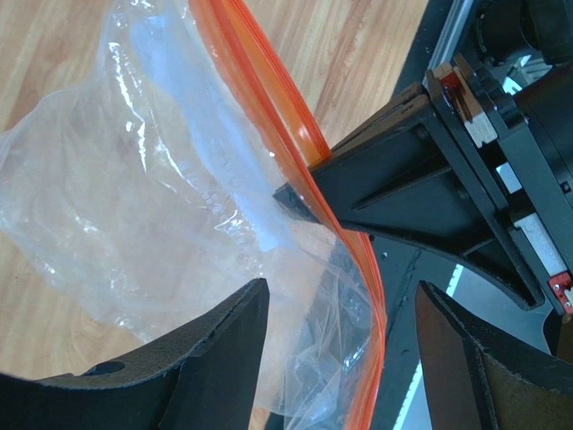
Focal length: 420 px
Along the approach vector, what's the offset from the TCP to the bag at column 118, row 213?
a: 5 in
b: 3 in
a: 5 in
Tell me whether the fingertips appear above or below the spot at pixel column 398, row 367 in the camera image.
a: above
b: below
a: above
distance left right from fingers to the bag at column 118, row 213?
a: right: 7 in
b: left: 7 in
b: left: 7 in
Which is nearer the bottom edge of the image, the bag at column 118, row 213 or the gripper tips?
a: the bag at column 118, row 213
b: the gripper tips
b: the gripper tips
